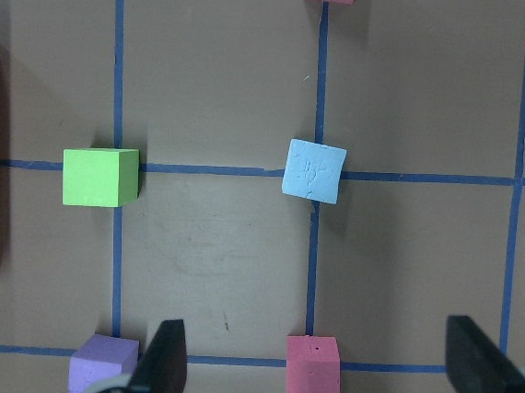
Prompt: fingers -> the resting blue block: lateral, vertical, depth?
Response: 2.6 cm right / 3.5 cm up / 30.5 cm forward.

